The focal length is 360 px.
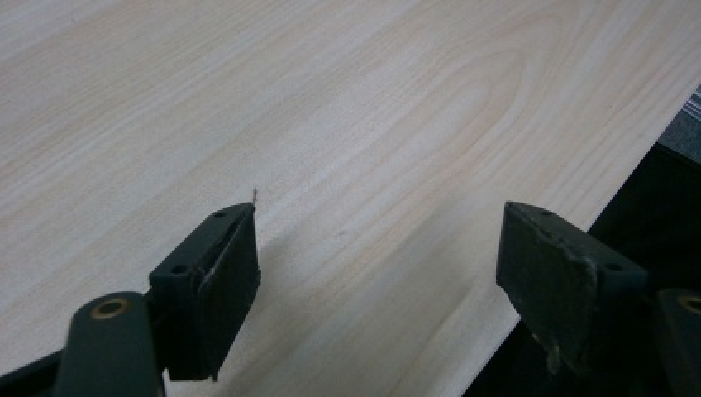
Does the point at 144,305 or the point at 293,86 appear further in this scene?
the point at 293,86

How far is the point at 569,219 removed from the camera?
0.410 ft

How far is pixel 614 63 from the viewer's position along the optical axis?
5.99 inches

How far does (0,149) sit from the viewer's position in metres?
0.12

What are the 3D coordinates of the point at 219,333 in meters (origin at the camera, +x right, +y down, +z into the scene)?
(-0.026, 0.026, 0.070)

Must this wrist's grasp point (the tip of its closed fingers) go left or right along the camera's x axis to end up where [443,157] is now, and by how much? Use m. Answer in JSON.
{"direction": "right", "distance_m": 0.024}

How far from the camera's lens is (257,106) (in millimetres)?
132

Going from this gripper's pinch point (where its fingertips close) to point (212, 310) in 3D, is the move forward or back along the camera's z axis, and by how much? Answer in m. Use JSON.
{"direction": "back", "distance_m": 0.046}

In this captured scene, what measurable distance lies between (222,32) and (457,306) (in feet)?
0.44

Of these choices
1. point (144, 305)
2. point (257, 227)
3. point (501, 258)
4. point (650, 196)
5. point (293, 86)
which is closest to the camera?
point (144, 305)

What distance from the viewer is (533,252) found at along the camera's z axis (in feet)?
0.26

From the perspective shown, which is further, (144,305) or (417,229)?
(417,229)

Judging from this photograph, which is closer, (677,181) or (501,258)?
(501,258)

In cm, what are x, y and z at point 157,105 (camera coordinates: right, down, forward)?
(-7.0, -3.4, 12.9)

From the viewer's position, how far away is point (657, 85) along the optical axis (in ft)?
0.49

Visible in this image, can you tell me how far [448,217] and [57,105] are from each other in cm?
14.3

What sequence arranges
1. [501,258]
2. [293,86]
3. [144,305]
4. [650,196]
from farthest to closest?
[650,196] → [293,86] → [501,258] → [144,305]

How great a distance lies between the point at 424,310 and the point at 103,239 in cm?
10.2

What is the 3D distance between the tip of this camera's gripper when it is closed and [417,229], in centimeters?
1.4

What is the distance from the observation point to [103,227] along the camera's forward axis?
0.11 m

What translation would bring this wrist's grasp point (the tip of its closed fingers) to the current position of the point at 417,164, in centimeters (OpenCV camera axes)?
(1.4, -2.0, 1.5)

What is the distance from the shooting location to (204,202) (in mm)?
118

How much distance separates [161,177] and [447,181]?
9.8 centimetres

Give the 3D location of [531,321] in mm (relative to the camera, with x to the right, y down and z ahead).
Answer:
(41, 28, 81)

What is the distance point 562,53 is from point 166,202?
167 millimetres

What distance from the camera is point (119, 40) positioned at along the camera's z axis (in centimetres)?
13.8
